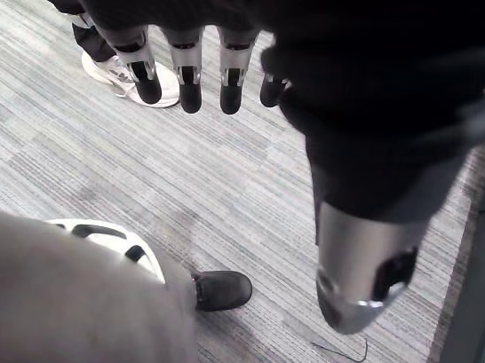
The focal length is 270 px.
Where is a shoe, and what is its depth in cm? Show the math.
Location: (223, 291)
Opposite edges: (197, 292), (251, 288)
Span in pixels = sqrt((251 - 197)^2 + (292 - 288)^2) = 54 px
Actual span: about 10.8 cm
Distance = focal length * actual span / span in pixels = 270 * 10.8 / 54 = 54.0 cm
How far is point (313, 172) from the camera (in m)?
0.077
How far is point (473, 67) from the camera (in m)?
0.049
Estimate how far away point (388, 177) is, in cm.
6.4
